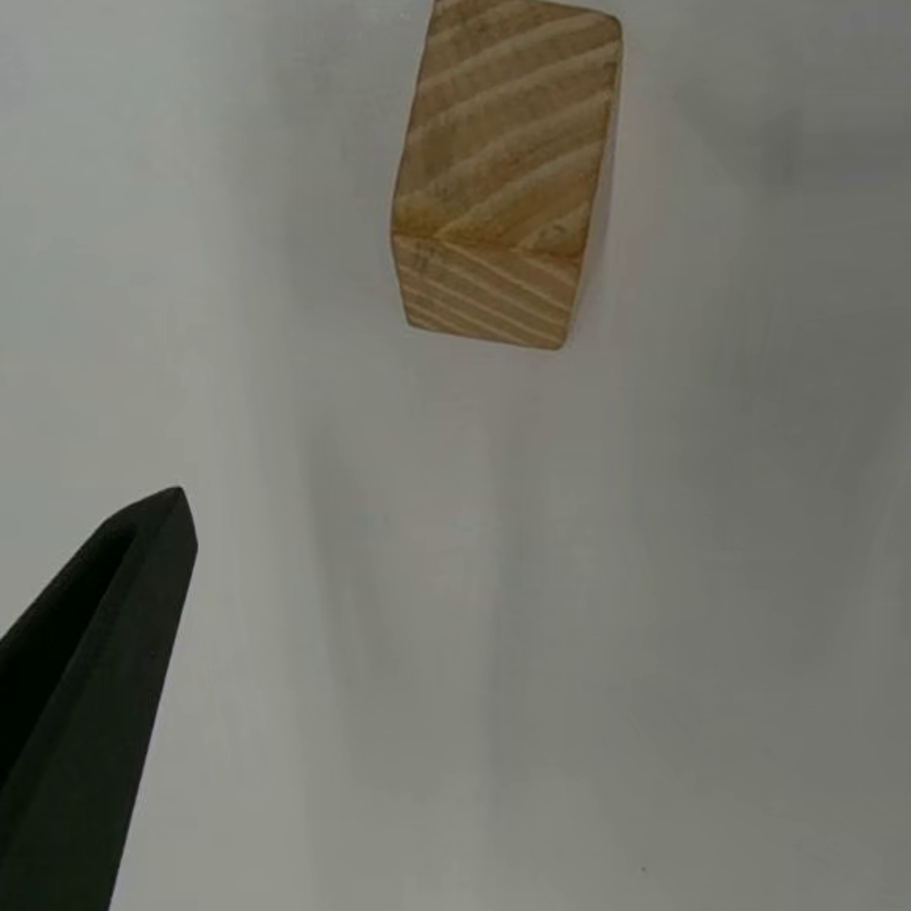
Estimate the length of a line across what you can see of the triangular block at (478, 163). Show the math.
Actual size ≈ 2.5 cm
Edge pixels: (403, 150), (599, 186)
Size in the image = √((599 - 403)² + (186 - 150)²) = 199 px
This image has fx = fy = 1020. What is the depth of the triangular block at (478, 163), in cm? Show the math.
Distance from the camera = focal length × actual size / size in the image = 1020 × 2.5 / 199 = 12.8 cm
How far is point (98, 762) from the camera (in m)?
0.092
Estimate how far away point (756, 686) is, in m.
0.198
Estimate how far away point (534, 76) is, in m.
0.130
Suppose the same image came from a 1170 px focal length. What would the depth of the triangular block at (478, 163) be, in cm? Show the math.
Distance from the camera = focal length × actual size / size in the image = 1170 × 2.5 / 199 = 14.7 cm
